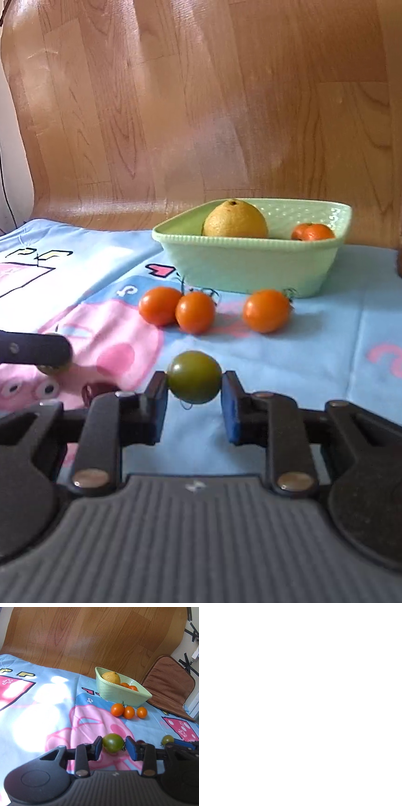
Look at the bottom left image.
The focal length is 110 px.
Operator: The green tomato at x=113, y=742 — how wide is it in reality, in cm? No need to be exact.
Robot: I'd put it at 3 cm.
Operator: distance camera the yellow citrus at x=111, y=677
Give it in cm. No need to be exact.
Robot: Approximately 33 cm.
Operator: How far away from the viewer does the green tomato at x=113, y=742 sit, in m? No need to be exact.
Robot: It's roughly 0.14 m from the lens.
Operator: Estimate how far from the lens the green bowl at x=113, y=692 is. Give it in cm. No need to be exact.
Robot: 29 cm, roughly.
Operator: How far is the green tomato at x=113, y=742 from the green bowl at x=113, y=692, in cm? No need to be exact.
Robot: It comes to 17 cm.
